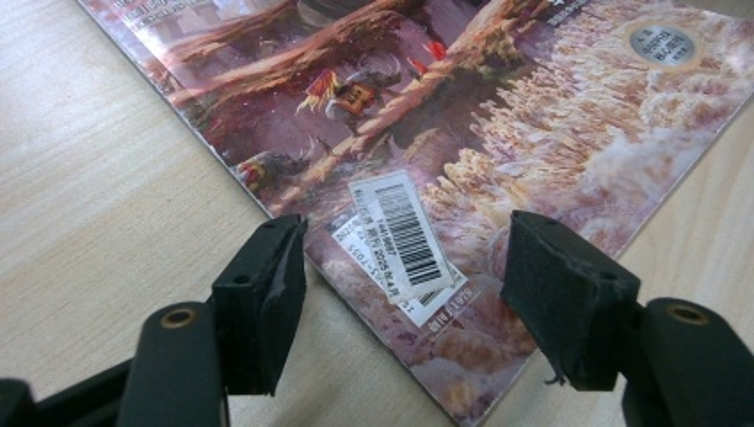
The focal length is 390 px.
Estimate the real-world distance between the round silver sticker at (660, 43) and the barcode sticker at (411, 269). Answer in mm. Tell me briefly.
I'd say 145 millimeters.
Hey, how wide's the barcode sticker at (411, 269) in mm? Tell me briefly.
About 19 millimeters across.
